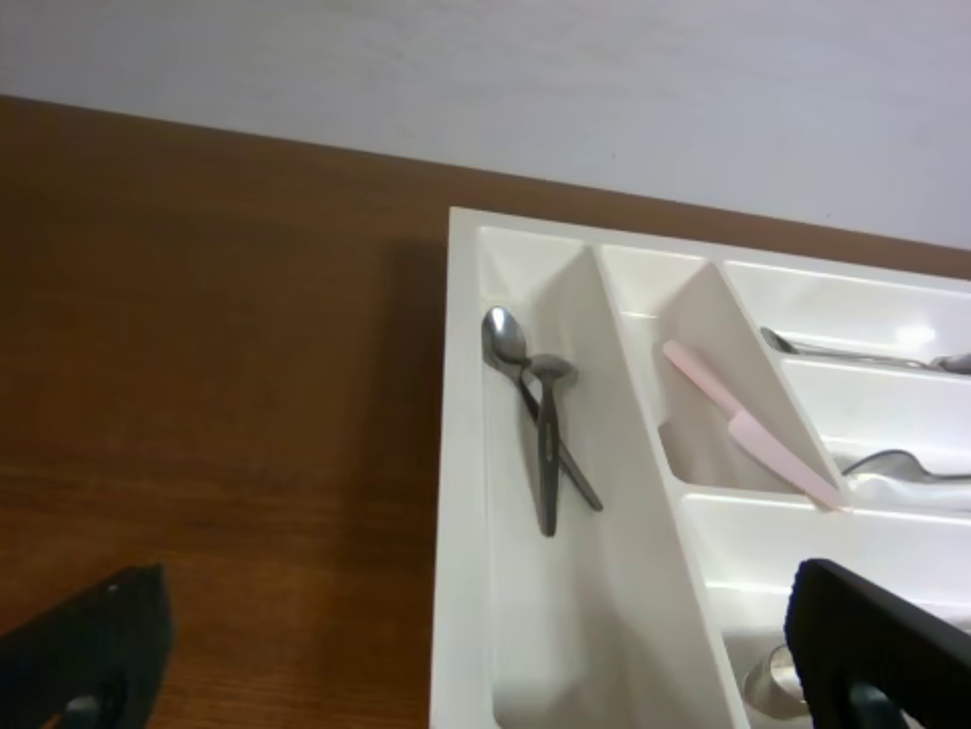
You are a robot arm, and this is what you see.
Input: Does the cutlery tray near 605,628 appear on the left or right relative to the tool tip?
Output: right
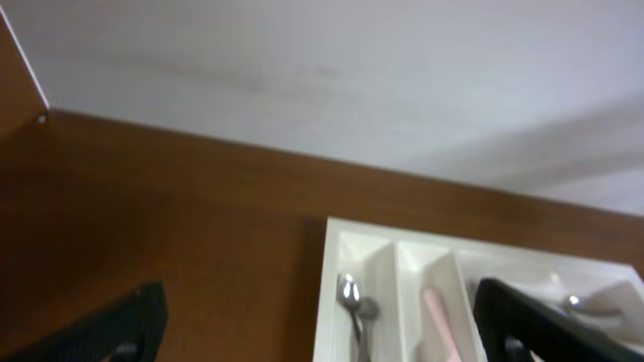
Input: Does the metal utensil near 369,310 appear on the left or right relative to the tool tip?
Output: right
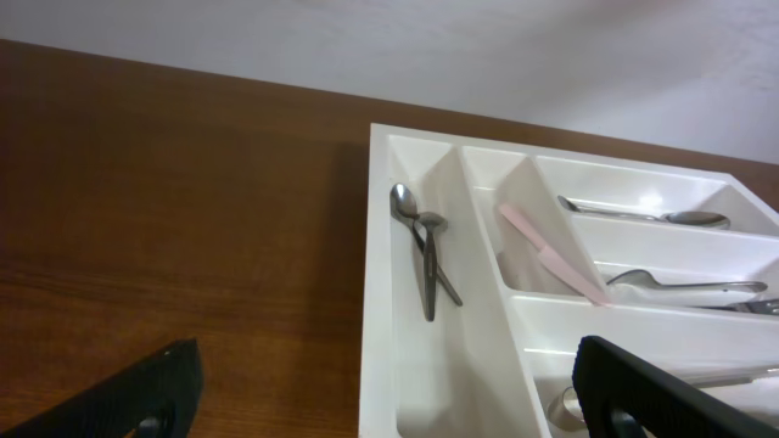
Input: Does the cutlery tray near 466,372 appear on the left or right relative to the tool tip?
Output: right
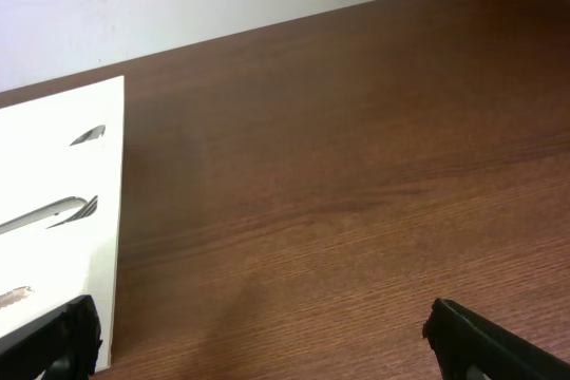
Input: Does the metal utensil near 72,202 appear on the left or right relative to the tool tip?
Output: left
